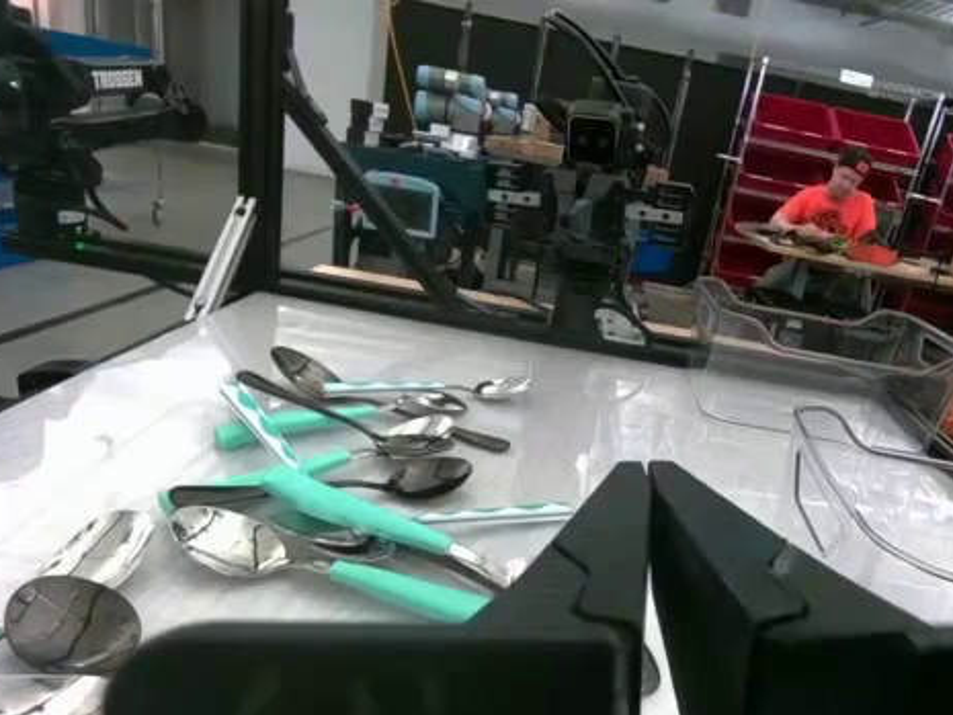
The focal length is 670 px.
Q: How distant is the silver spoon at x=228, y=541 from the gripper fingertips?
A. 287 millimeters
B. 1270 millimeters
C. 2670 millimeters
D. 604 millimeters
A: A
